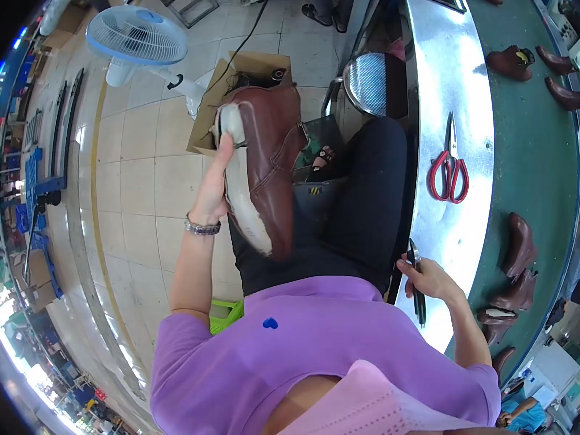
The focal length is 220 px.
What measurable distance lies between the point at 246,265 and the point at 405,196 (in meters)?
0.369

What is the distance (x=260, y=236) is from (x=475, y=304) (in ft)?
2.095

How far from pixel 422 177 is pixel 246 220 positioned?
351mm

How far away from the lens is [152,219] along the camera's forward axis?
1.316m

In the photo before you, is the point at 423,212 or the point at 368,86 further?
the point at 368,86

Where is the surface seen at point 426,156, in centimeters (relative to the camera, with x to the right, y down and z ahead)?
(27.7, -12.7, 38.3)

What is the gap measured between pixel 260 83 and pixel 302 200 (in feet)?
2.369

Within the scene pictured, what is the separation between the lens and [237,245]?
0.495m

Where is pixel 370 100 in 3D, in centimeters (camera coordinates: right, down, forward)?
(25.5, -38.7, 62.0)

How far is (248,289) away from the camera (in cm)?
45.6

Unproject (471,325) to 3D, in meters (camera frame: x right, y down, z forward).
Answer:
(0.295, 0.180, 0.241)

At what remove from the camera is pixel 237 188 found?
278mm

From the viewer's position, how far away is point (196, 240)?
31.4cm

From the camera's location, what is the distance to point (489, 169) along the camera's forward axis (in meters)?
0.357

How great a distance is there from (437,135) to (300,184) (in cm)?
33.9

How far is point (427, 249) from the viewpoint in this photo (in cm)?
41.4

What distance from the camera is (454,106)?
0.347 m

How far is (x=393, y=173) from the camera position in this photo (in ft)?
1.399

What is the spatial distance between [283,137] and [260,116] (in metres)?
0.050

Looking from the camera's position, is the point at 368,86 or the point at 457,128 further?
the point at 368,86
